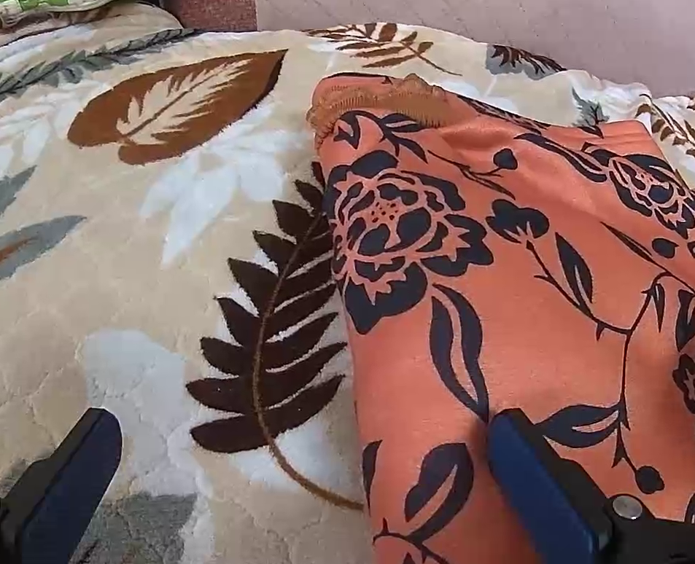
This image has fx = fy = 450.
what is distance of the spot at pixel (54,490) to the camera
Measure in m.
Close to 0.068 m.
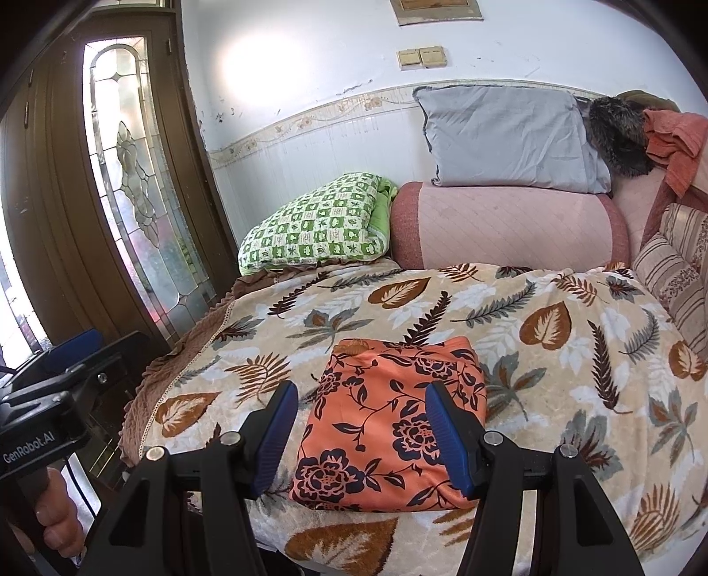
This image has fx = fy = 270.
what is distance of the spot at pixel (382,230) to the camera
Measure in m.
Close to 0.778 m.
